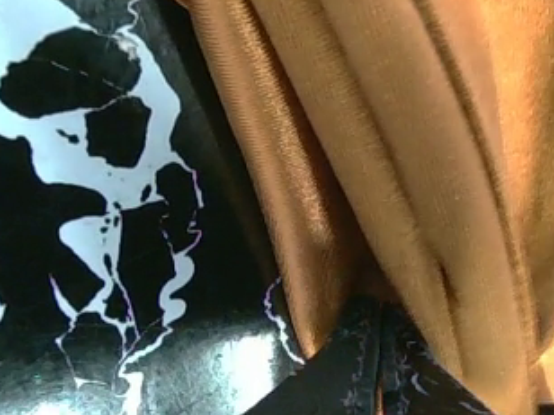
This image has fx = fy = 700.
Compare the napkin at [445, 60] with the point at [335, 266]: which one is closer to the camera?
the napkin at [445, 60]

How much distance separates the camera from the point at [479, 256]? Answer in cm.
about 11.2 cm

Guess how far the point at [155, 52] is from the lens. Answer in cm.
about 10.1 cm

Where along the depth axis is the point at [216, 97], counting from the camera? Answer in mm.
about 110 mm

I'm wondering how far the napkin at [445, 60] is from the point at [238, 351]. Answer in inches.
about 2.7 in

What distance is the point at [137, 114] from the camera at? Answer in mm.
about 103 mm

